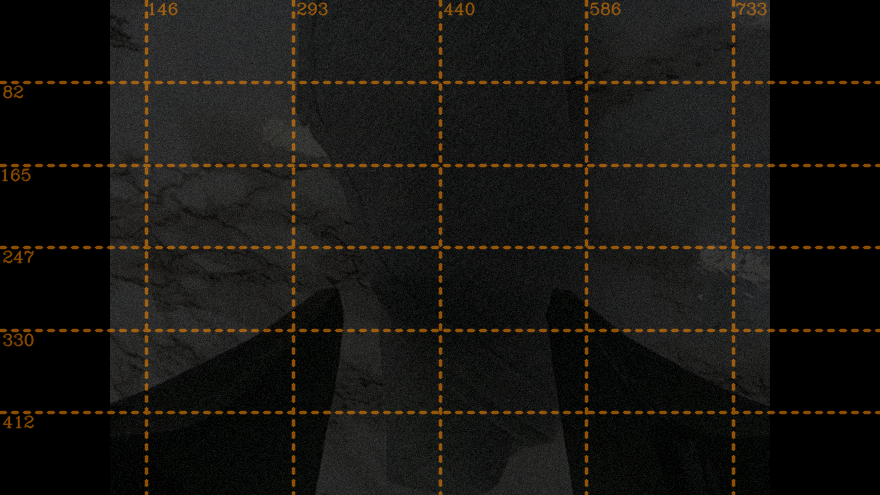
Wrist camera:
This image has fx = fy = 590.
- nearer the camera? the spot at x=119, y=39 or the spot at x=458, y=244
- The nearer one is the spot at x=458, y=244.
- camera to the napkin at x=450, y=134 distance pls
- Maybe 0.140m.
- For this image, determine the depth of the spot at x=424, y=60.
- Approximately 0.134m.
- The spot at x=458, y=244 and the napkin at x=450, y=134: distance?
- Straight line: 0.028m.
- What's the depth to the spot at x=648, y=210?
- The camera is 0.165m from the spot at x=648, y=210.
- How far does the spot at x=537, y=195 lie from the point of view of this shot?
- 0.148m or so.
